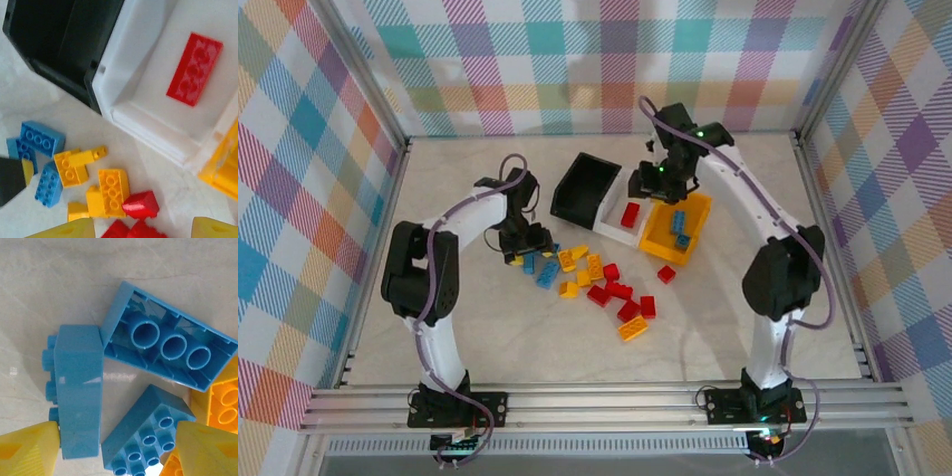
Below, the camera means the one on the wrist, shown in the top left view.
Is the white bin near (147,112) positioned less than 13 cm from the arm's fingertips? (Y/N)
N
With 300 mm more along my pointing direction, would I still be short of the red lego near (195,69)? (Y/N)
N
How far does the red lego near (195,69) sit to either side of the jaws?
Right 5.3 cm
